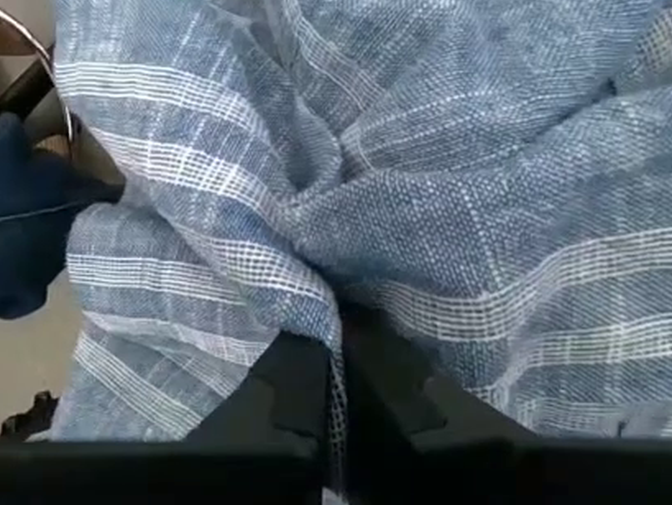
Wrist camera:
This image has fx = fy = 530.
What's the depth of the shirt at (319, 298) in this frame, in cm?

I'd estimate 8.8 cm.

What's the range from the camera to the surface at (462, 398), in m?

Looks like 0.067 m.

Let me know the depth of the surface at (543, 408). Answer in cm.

The camera is 10.8 cm from the surface at (543, 408).

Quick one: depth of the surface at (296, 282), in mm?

Its depth is about 88 mm.

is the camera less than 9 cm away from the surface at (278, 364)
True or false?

True.

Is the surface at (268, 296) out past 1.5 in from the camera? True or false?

True.

